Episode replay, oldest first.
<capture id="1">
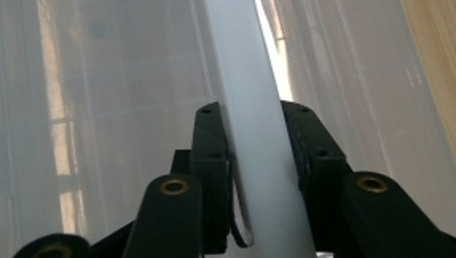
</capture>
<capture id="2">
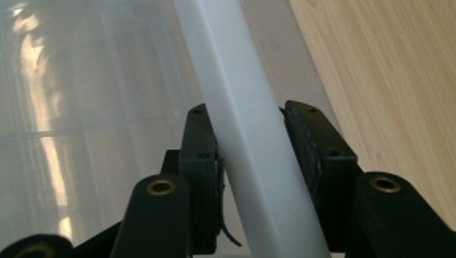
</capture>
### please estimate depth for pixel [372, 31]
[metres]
0.377

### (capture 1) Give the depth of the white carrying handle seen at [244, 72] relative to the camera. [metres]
0.089

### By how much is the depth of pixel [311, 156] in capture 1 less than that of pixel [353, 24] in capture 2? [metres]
0.299

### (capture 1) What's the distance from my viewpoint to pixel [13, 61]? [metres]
0.296

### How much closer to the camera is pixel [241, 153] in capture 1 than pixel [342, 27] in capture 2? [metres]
0.289

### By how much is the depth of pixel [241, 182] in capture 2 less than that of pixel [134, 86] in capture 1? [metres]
0.223

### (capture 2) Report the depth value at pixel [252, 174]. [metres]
0.083

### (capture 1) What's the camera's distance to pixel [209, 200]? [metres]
0.079

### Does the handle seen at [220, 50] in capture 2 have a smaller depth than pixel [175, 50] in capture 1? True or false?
True.

